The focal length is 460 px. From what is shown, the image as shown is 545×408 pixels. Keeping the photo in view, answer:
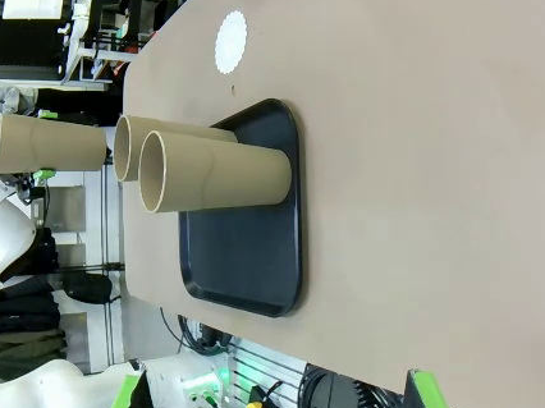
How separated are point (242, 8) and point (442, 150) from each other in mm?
413

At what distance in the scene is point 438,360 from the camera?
356mm

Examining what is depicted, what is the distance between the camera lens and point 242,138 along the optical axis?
2.061 feet

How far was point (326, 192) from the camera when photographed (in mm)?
484

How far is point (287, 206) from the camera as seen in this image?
1.779 ft

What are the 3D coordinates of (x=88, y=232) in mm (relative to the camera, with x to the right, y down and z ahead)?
(-1707, 237, 4055)

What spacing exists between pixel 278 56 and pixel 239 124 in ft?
0.374

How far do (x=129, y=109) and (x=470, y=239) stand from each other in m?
0.947

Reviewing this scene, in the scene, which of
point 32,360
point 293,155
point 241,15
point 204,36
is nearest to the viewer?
point 293,155

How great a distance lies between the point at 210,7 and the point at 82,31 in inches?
96.12

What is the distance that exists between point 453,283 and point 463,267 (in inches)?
0.64

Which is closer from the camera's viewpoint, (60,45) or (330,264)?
(330,264)

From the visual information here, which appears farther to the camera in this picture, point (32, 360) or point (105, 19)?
point (32, 360)

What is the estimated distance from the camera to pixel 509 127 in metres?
0.309

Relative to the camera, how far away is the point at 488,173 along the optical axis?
12.84 inches

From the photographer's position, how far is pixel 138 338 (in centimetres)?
382.4

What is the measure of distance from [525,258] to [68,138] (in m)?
0.598

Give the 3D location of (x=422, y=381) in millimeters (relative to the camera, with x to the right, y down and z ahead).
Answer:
(43, 50, 120)

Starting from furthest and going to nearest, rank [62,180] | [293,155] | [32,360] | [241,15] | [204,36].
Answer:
[62,180] > [32,360] > [204,36] > [241,15] > [293,155]

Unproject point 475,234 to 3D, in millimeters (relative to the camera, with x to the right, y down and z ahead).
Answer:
(157, 21, 334)

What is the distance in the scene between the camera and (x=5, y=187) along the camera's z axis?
26.83 inches

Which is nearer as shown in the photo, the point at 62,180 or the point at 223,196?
the point at 223,196

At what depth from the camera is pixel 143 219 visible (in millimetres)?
988
